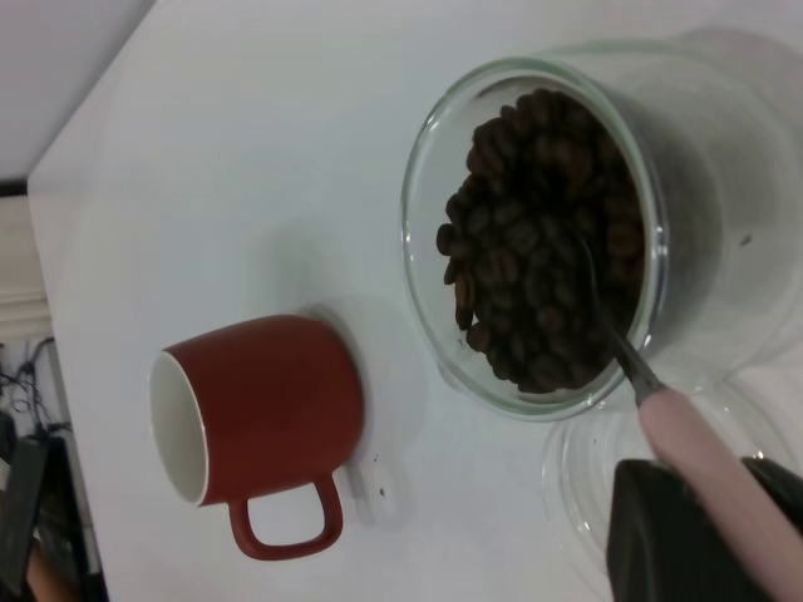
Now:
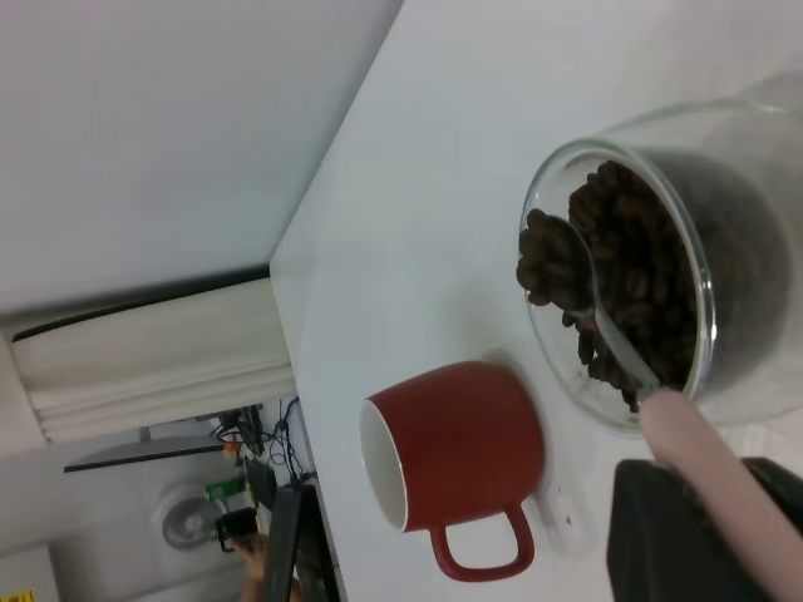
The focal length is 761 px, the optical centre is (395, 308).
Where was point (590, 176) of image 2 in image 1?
[505, 108]
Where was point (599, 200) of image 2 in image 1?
[515, 138]
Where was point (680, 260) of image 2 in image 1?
[615, 219]
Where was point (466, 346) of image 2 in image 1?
[279, 298]
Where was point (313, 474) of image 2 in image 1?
[64, 426]
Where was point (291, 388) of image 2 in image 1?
[47, 327]
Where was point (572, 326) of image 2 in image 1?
[452, 286]
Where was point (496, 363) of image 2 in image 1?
[316, 319]
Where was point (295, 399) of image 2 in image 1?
[47, 340]
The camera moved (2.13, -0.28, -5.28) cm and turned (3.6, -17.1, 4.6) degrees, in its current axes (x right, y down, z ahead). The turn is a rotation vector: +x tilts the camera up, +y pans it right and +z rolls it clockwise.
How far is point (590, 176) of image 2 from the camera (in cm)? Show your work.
Same point in image 1: (505, 108)
Lens distortion: small
Corrected for the turn = (505, 108) rotated by (-3.6, 17.1, -4.6) degrees = (735, 125)
Disparity in x = 735 - 590 = 145 px
Pixels from centre = 735 - 395 = 340 px
Depth = (focal length · move right - pixels from centre · move ahead) / disparity = (761 · 2.13 - 340 · (-5.28)) / 145 = (1620.93 - (-1795.2)) / 145 = 3416.13 / 145 = 23.6 cm
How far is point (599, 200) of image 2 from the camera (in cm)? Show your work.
Same point in image 1: (515, 138)
Lens distortion: small
Corrected for the turn = (515, 138) rotated by (-3.6, 17.1, -4.6) degrees = (750, 155)
Disparity in x = 750 - 599 = 151 px
Pixels from centre = 750 - 395 = 355 px
Depth = (focal length · move right - pixels from centre · move ahead) / disparity = (761 · 2.13 - 355 · (-5.28)) / 151 = (1620.93 - (-1874.4)) / 151 = 3495.33 / 151 = 23.1 cm
